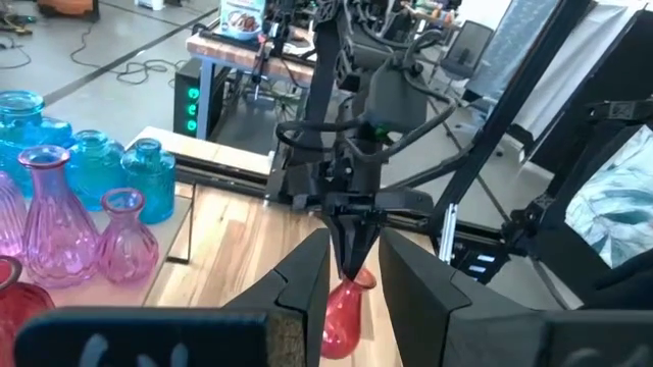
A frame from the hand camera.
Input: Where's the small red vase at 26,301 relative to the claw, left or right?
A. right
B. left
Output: B.
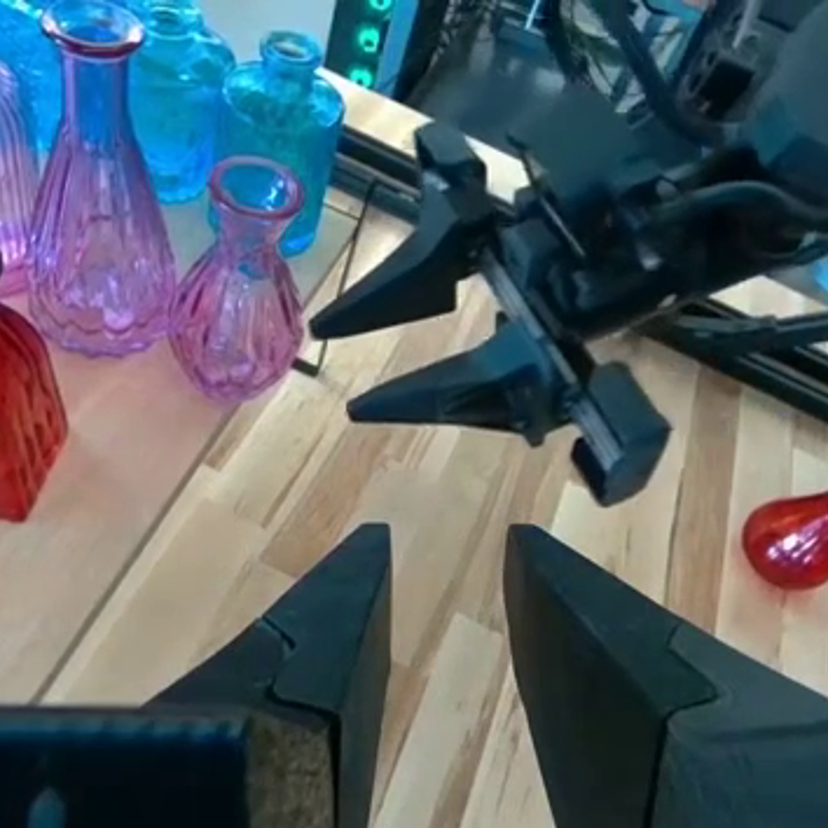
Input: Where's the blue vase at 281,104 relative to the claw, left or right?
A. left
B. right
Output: A.
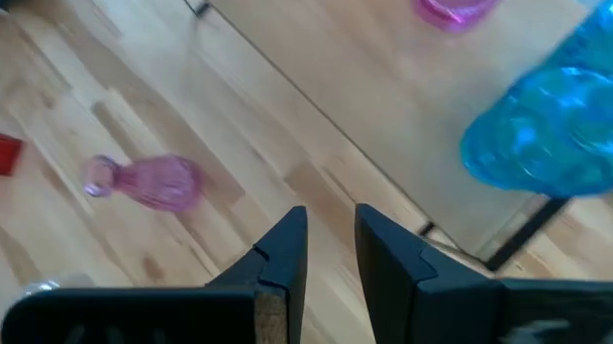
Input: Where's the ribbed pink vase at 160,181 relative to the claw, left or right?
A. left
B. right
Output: A.
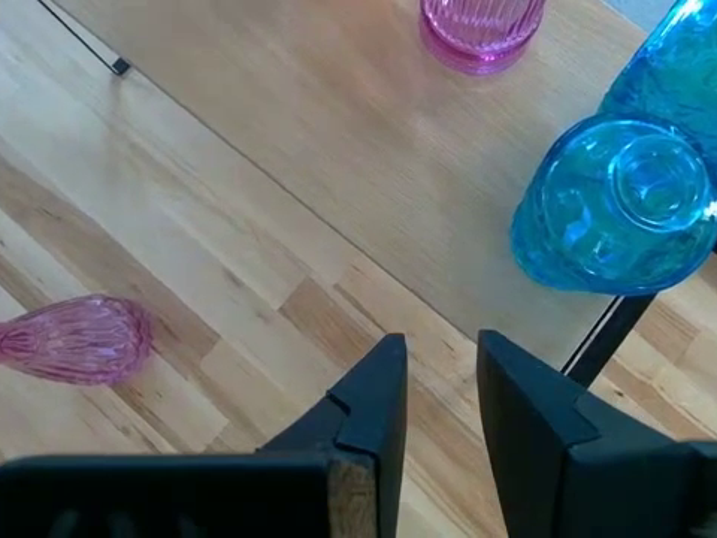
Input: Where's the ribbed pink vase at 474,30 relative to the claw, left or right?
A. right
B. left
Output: A.
